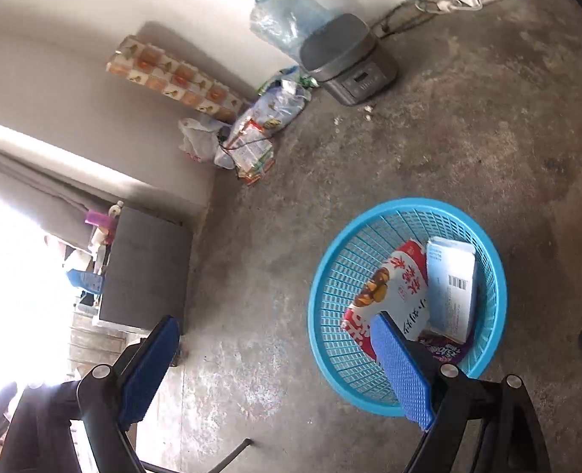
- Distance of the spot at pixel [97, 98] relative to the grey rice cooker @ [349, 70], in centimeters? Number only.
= 118.9
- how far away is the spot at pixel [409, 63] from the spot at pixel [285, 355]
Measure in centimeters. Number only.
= 90.7
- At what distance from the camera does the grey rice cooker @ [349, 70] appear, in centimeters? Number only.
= 57.6
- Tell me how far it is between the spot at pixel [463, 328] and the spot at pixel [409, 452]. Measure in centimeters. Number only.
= 26.8
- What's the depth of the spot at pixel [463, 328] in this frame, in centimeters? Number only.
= 28.6
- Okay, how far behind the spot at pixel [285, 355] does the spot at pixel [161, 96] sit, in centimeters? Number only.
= 54.9
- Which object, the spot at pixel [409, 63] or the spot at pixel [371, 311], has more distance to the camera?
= spot at pixel [409, 63]
